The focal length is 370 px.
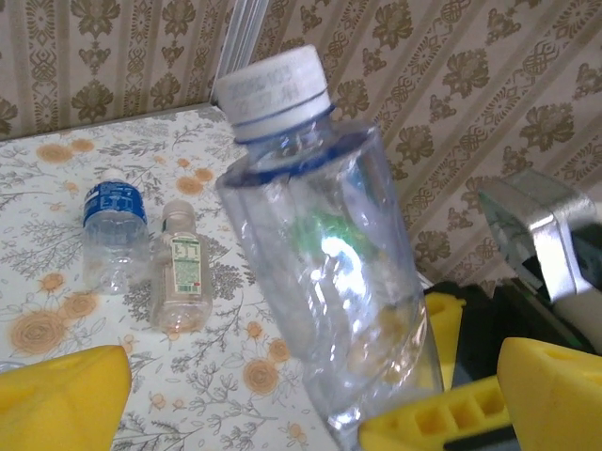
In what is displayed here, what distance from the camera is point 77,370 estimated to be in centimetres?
7.7

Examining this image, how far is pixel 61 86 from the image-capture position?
0.516m

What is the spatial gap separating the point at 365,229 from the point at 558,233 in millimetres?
65

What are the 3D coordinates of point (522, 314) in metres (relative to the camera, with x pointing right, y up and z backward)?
(0.096, -0.039, -0.160)

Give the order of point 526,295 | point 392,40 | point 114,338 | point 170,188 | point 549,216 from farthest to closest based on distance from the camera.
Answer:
point 392,40
point 170,188
point 114,338
point 526,295
point 549,216

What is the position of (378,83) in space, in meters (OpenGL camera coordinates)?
(0.127, 0.244, -0.623)

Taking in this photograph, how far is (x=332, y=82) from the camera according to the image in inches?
26.25

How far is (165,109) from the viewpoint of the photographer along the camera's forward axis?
0.708m

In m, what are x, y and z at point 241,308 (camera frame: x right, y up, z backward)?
(-0.077, -0.101, -0.449)

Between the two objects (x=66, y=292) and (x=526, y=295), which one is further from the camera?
(x=66, y=292)

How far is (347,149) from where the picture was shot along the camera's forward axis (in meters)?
0.102

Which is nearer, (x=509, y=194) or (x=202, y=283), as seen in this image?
(x=509, y=194)

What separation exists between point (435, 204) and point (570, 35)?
299mm

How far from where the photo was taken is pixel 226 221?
0.541 metres

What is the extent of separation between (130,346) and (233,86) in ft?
1.144

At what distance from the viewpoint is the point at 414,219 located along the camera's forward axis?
2.249 feet

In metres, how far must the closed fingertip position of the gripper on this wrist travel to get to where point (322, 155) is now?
0.054

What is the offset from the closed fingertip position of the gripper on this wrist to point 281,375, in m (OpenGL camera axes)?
(-0.027, -0.134, -0.317)

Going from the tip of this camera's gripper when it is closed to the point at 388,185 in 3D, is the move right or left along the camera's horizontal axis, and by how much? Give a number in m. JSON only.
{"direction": "right", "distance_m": 0.025}

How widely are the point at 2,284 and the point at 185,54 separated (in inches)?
19.01

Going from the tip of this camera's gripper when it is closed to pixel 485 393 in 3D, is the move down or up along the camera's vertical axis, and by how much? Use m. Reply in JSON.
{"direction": "down", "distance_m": 0.029}

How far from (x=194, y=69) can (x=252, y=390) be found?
0.590m

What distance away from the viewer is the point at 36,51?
460 mm

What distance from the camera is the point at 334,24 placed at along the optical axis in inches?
24.57

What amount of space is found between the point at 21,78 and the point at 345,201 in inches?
21.74

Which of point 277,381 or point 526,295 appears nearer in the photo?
point 526,295

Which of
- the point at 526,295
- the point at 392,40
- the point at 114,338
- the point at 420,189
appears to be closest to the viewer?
the point at 526,295
